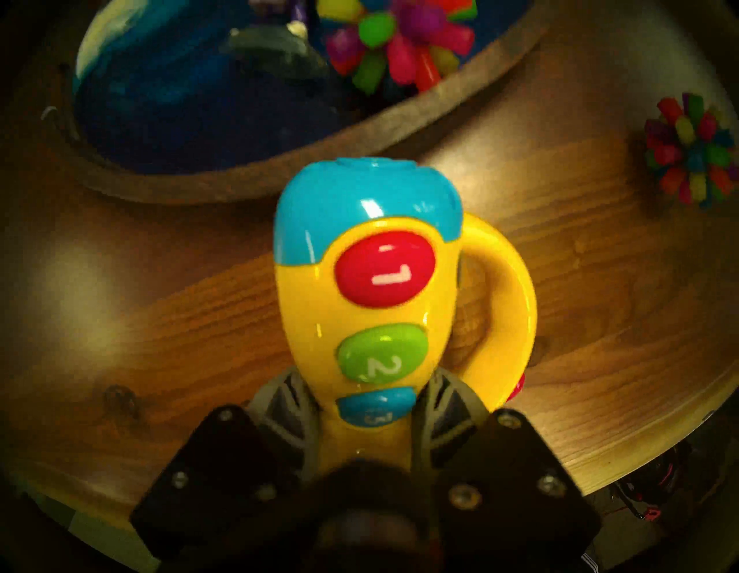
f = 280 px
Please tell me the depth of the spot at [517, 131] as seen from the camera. 157 mm
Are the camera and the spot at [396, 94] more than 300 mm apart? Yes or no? No
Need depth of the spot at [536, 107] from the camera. 154 mm
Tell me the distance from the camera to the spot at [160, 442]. 203 mm
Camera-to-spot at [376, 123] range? 121 mm
